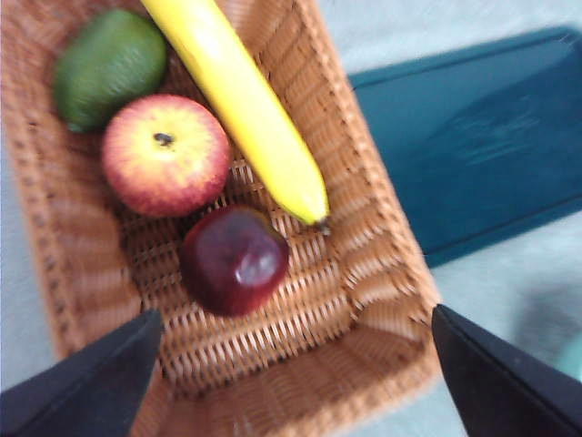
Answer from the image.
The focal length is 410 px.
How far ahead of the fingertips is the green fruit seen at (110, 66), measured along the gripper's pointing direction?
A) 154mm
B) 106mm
A

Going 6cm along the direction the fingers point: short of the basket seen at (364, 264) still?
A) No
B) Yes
B

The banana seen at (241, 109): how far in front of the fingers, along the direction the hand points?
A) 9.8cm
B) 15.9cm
B

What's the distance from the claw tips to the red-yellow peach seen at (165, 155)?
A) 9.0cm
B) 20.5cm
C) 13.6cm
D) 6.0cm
C

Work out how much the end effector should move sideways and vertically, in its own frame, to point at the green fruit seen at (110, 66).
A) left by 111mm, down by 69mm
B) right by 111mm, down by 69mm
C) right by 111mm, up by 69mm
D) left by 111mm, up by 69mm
D

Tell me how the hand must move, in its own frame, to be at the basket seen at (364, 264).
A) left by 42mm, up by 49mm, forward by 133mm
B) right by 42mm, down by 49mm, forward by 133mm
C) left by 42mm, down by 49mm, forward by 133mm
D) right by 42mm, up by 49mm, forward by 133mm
B

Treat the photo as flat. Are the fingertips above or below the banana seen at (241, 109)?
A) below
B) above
A

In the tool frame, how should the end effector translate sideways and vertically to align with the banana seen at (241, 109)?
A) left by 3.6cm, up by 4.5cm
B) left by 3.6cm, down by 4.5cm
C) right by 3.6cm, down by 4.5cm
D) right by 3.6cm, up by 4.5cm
A

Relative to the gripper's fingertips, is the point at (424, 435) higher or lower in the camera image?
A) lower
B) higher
A

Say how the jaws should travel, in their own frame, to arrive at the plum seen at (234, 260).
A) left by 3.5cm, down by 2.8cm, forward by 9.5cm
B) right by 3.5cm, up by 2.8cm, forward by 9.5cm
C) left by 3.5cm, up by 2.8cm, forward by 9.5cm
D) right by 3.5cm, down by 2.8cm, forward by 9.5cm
A

